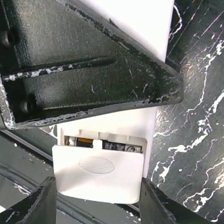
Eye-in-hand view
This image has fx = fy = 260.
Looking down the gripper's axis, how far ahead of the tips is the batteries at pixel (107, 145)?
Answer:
The batteries at pixel (107, 145) lies ahead of the gripper tips, along the gripper axis, by 0.8cm.
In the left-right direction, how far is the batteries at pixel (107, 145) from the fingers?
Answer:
The lateral move that lines the hand up with the batteries at pixel (107, 145) is 0.4cm right.
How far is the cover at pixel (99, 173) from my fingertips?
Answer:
The gap from the gripper tips to the cover at pixel (99, 173) is around 1.4cm.
